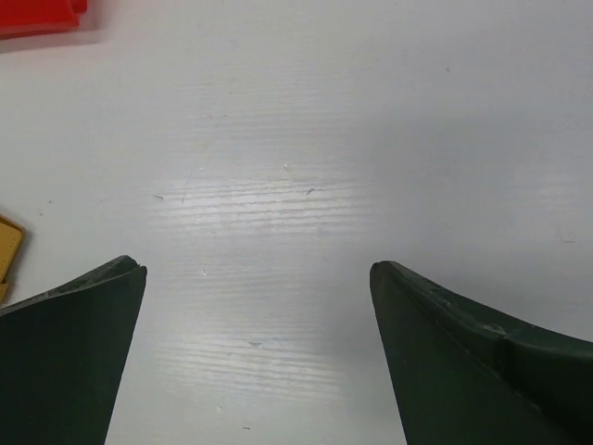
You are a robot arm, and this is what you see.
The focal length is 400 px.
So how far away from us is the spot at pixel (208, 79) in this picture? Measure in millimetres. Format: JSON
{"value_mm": 278}

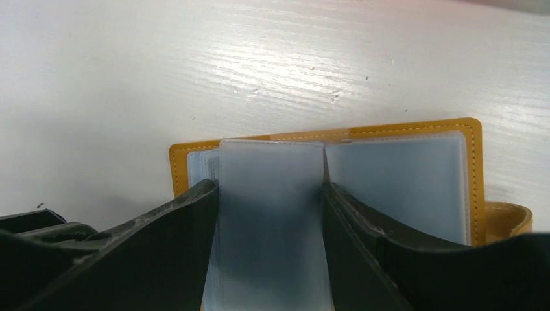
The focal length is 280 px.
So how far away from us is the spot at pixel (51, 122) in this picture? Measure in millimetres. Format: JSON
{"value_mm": 174}

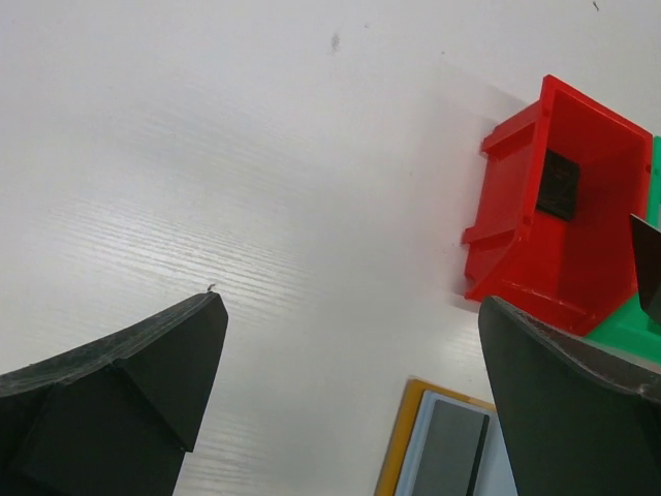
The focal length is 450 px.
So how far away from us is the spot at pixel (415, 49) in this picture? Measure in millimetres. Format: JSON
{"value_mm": 393}

